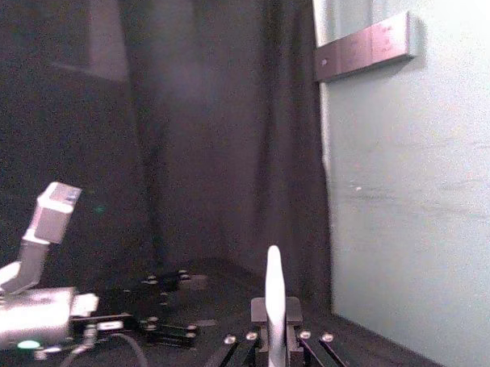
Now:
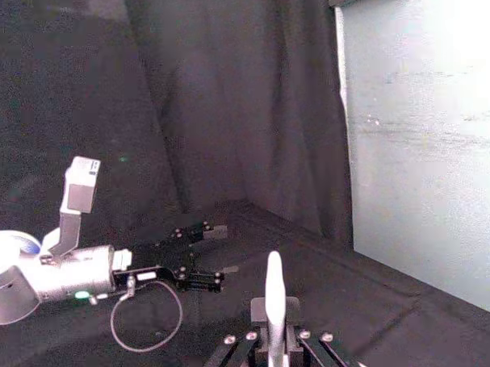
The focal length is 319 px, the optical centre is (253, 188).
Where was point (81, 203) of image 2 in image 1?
[51, 232]
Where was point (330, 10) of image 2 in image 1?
[316, 85]
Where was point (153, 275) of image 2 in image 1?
[119, 325]
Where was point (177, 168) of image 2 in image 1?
[157, 219]
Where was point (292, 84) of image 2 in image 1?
[278, 146]
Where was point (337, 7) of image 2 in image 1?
[323, 83]
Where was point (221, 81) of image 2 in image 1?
[210, 136]
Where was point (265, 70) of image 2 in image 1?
[254, 131]
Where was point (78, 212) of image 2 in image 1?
[46, 242]
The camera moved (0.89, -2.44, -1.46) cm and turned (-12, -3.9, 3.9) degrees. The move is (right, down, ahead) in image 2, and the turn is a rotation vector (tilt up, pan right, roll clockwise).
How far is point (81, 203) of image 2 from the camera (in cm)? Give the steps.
In image 1: (51, 232)
Lens distortion: small
Without the rotation = (51, 232) rotated by (12, 3.9, -3.9) degrees = (83, 177)
Disparity in y = 177 - 203 = -26 px
Pixels from centre = 177 - 188 = -11 px
Depth = (focal length * move down - pixels from centre * move ahead) / disparity = (319 * (-2.44) - (-11) * (-1.46)) / (-26) = (-778.36 - 16.06) / (-26) = -794.42 / (-26) = 30.6 cm
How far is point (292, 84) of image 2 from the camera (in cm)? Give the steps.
In image 1: (278, 146)
Lens distortion: small
Without the rotation = (278, 146) rotated by (12, 3.9, -3.9) degrees = (296, 72)
Disparity in y = 72 - 84 = -12 px
Pixels from centre = 72 - 188 = -116 px
Depth = (focal length * move down - pixels from centre * move ahead) / disparity = (319 * (-2.44) - (-116) * (-1.46)) / (-12) = (-778.36 - 169.36) / (-12) = -947.72 / (-12) = 79.0 cm
